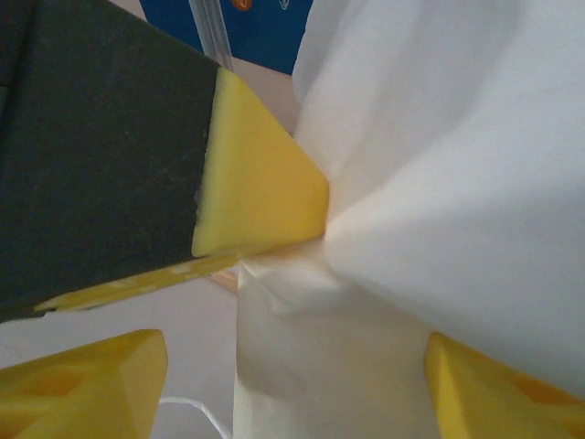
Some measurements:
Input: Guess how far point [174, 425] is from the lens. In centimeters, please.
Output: 45
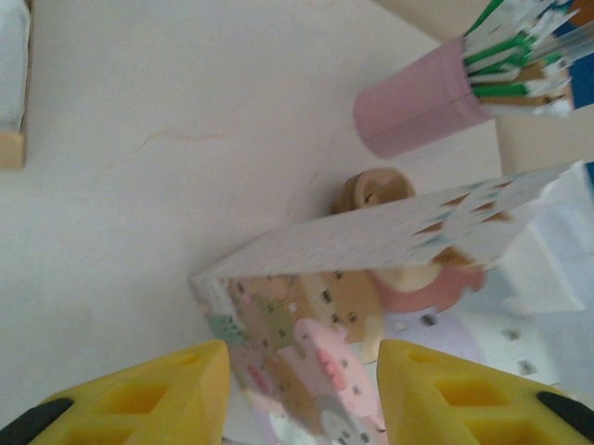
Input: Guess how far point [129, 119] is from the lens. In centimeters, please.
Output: 32
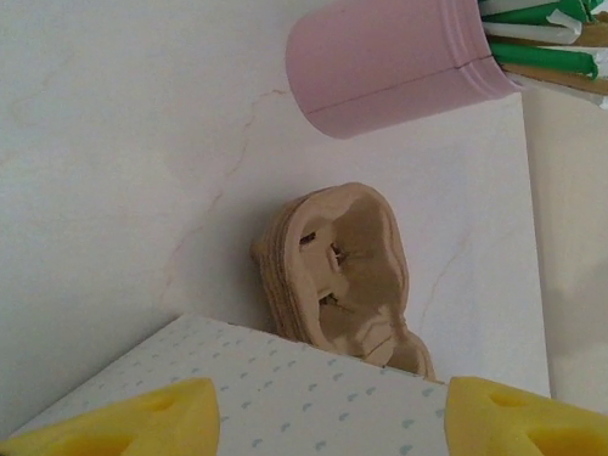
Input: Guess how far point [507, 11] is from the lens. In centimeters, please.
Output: 25
